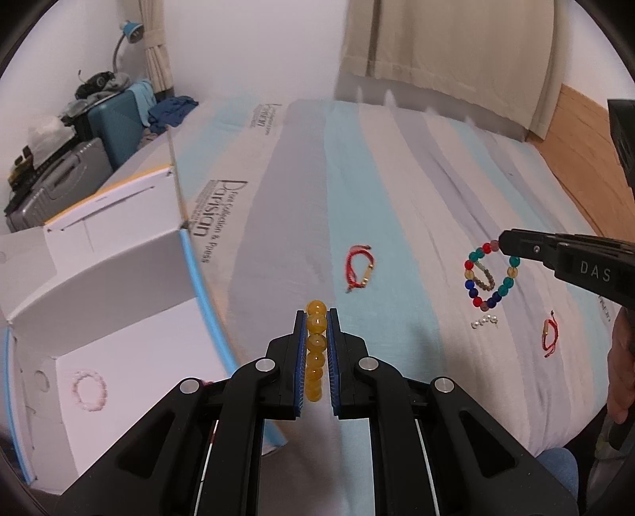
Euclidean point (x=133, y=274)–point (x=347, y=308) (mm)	273
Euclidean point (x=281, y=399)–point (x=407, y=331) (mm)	271
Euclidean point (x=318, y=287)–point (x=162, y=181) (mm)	361
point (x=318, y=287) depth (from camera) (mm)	337
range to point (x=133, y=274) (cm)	22.7
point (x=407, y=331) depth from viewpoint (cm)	29.7
